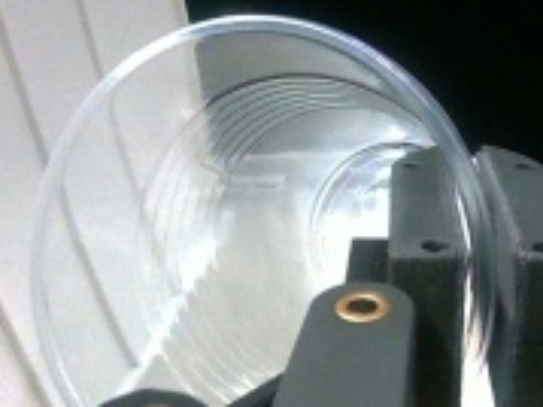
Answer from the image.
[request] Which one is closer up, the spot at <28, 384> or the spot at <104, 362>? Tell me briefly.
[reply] Should be the spot at <28, 384>.
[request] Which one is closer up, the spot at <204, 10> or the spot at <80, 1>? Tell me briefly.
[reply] Should be the spot at <80, 1>.
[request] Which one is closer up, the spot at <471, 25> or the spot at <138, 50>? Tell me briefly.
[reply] Should be the spot at <138, 50>.
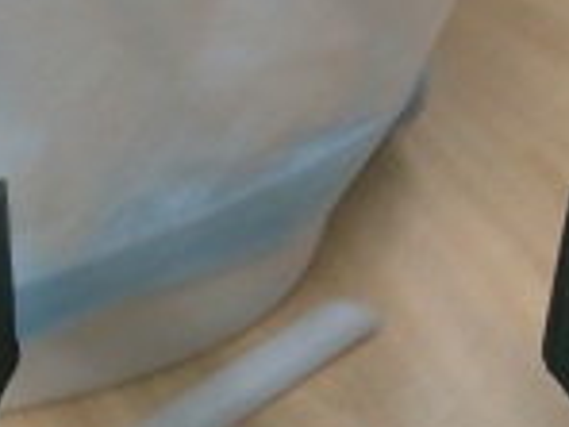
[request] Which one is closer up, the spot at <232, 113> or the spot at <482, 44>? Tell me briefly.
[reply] Should be the spot at <232, 113>.
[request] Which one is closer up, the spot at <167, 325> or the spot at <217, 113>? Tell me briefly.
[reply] Should be the spot at <217, 113>.
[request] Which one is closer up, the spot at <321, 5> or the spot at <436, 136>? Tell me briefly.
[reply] Should be the spot at <321, 5>.
